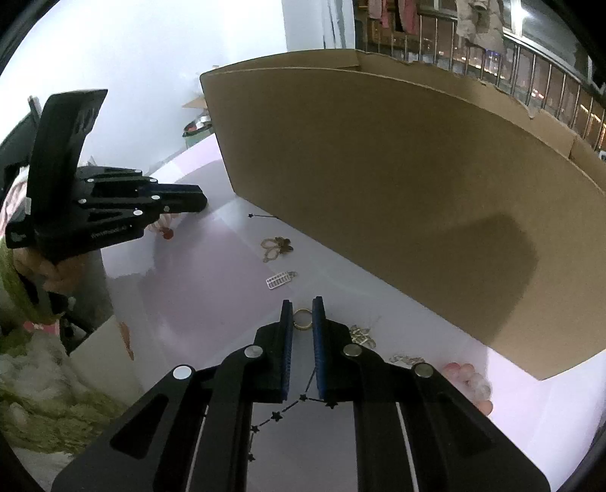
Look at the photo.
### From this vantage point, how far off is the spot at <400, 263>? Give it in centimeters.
11.6 centimeters

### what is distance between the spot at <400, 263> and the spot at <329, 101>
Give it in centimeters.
8.6 centimeters

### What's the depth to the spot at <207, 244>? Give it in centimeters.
17.5 centimeters

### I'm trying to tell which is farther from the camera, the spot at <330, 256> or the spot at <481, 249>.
the spot at <330, 256>

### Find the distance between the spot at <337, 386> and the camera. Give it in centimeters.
6.4 centimeters

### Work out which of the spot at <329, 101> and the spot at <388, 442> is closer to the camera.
the spot at <388, 442>

